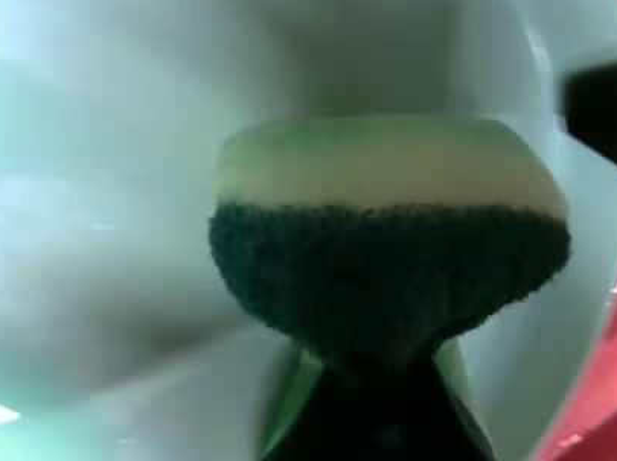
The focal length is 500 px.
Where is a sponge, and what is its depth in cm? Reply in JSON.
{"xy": [390, 232], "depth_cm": 6.7}
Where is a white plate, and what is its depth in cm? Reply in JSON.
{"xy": [113, 35], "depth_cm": 7.3}
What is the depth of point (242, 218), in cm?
6.8
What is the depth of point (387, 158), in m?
0.07
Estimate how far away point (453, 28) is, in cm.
10.3
